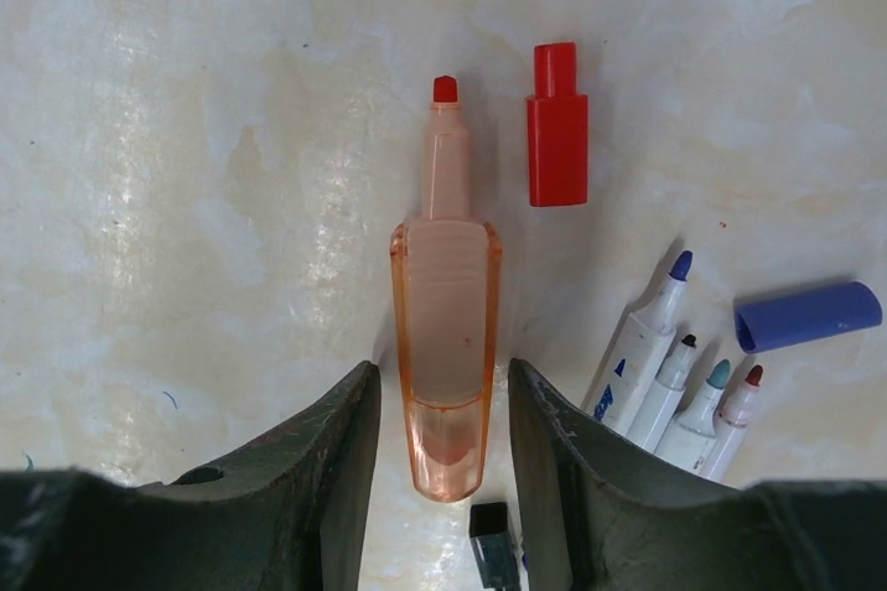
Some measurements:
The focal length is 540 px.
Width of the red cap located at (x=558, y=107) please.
1.3 centimetres
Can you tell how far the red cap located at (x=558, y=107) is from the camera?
11.4 centimetres
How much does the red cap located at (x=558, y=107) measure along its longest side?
3.3 centimetres
